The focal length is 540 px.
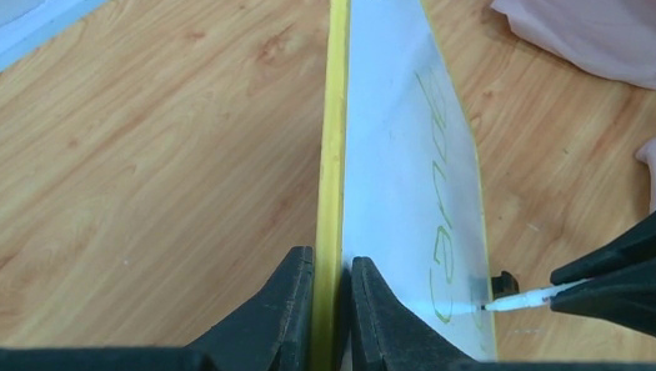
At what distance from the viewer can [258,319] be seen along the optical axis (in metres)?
0.094

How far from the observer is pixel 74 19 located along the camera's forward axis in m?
0.492

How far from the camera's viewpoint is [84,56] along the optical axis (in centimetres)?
47.3

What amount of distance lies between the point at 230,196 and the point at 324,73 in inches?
6.02

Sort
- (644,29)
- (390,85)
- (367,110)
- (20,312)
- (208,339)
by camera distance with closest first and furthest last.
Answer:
(208,339)
(367,110)
(390,85)
(20,312)
(644,29)

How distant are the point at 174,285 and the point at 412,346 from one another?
33.2 centimetres

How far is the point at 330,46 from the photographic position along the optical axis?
174 millimetres

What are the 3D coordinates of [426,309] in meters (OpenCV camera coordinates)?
(0.040, 0.050, 0.217)

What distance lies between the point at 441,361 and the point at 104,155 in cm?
40.7

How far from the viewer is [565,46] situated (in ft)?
1.749

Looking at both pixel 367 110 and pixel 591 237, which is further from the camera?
pixel 591 237

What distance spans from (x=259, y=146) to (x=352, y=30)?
0.907 ft

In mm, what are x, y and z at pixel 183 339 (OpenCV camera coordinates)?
(-100, 106, 371)

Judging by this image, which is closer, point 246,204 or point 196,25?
point 246,204

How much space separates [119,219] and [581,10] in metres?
0.493

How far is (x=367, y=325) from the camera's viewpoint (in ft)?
0.302

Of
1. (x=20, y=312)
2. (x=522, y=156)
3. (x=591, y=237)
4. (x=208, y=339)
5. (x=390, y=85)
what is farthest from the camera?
(x=522, y=156)

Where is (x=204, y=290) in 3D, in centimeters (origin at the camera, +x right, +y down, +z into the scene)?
(-8.9, 7.6, 38.9)

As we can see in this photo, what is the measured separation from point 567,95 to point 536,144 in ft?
0.244

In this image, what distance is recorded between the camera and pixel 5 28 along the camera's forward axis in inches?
18.50

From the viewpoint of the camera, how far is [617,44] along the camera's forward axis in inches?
21.45

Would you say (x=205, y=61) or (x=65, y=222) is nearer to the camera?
(x=65, y=222)

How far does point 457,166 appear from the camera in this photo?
349 millimetres
